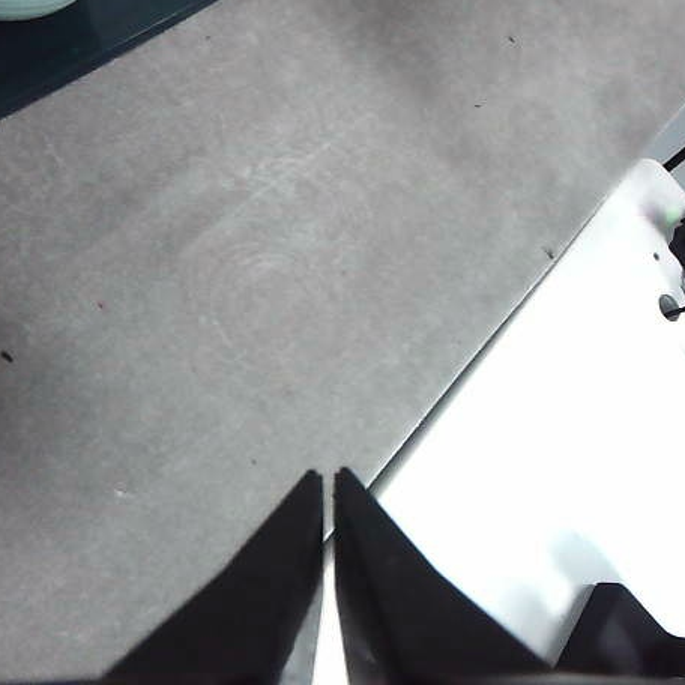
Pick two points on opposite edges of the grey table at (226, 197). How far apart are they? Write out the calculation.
Real span ≈ 23.6 cm
Opposite edges: (124, 56), (401, 440)
Span in pixels = √((401 − 124)² + (440 − 56)²) = 473 px
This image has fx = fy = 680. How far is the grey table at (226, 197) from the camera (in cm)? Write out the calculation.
Distance from the camera = focal length × real span ÷ span in pixels = 680 × 23.6 ÷ 473 = 33.9 cm
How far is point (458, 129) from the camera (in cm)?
43.3
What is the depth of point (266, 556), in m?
0.089
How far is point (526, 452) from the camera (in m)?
0.382
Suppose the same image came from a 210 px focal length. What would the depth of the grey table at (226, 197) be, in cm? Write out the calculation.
Distance from the camera = focal length × real span ÷ span in pixels = 210 × 23.6 ÷ 473 = 10.5 cm
